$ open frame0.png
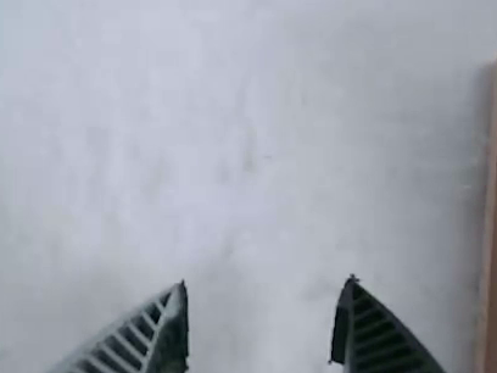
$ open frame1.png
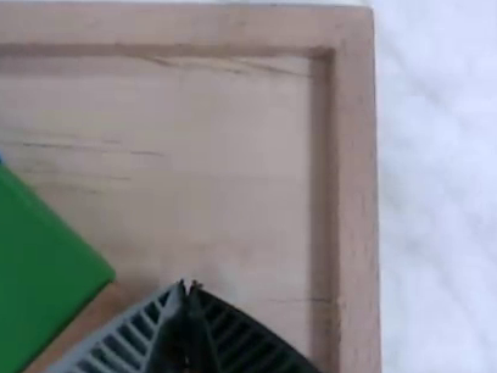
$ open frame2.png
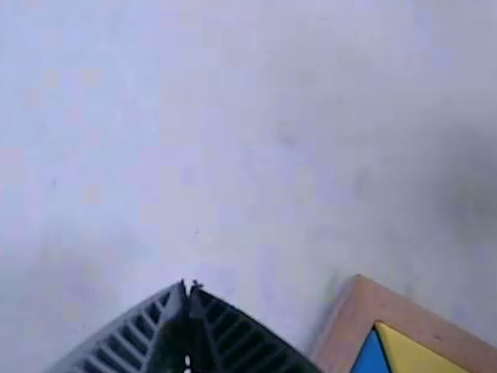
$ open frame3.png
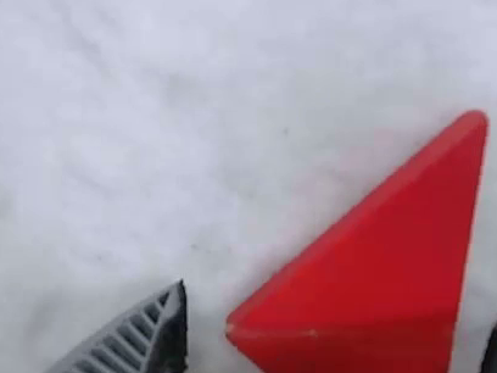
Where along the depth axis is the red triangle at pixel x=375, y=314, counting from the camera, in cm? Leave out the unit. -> 12.0
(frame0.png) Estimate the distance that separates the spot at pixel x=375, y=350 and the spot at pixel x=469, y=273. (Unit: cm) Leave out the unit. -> 6.1
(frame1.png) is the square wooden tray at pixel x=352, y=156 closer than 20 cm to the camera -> yes
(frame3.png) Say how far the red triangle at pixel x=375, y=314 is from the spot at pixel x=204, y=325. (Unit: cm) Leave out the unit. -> 3.7
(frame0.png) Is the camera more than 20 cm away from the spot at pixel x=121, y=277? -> no
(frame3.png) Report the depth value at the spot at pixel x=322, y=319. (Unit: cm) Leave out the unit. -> 12.0
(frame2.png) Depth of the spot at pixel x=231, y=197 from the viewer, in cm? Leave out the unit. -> 16.4
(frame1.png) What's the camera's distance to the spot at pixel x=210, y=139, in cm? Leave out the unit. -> 11.9
